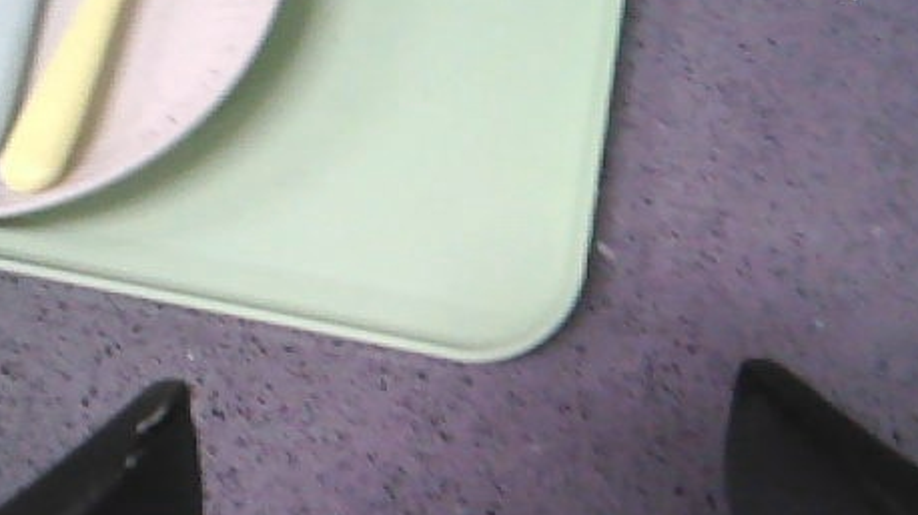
Determine how far the end effector tips are from the tray @ (389,189). (in centimeters) -> 21.9
Determine how far the end effector tips are from the fork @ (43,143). (in centimeters) -> 25.4
